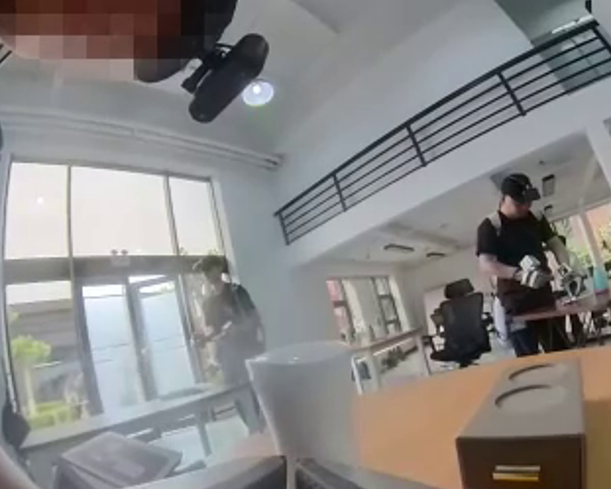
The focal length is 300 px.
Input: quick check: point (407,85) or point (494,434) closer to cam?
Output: point (494,434)
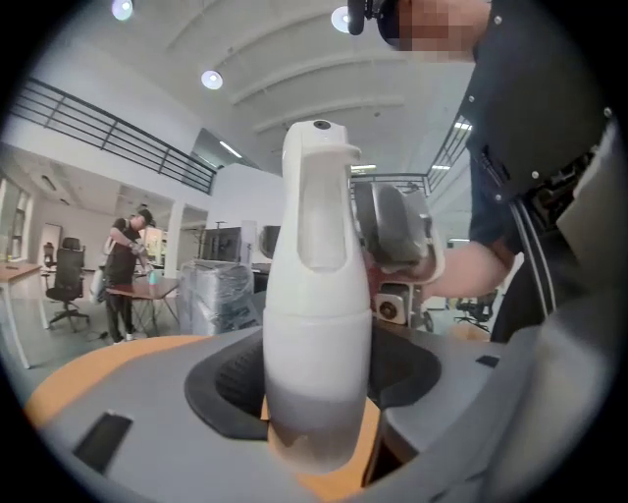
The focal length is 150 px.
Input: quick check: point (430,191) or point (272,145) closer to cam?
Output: point (430,191)
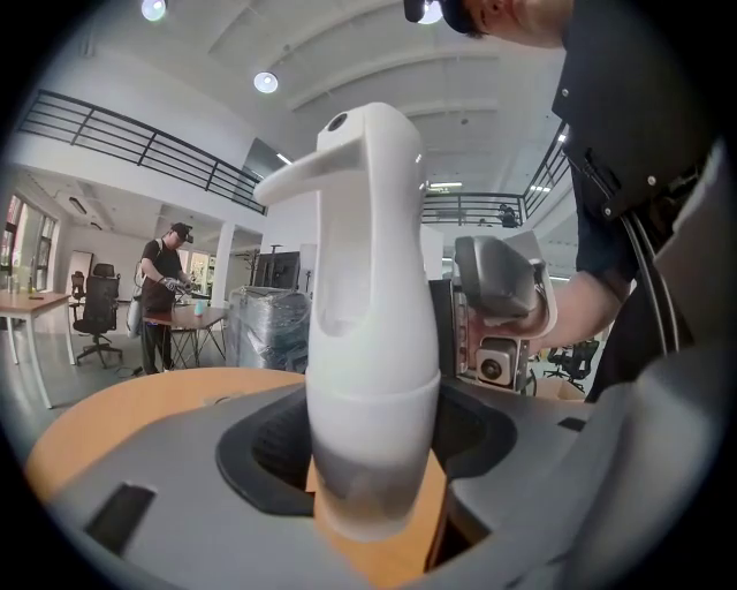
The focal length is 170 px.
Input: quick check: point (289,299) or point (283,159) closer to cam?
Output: point (289,299)
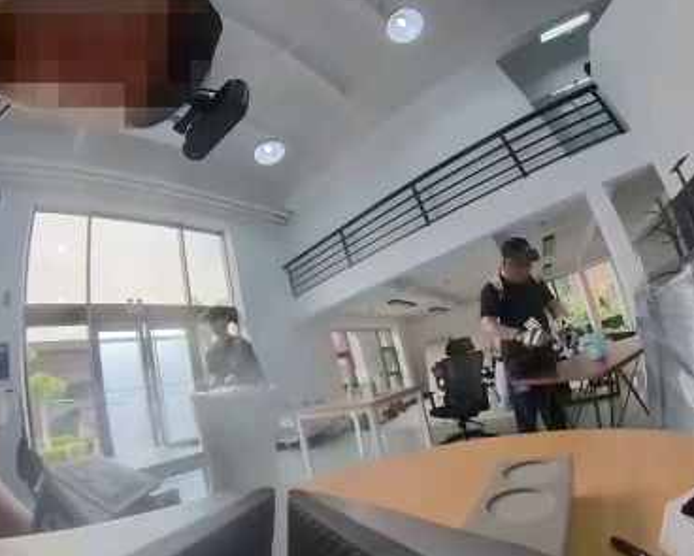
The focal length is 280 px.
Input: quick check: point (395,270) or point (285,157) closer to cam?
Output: point (395,270)
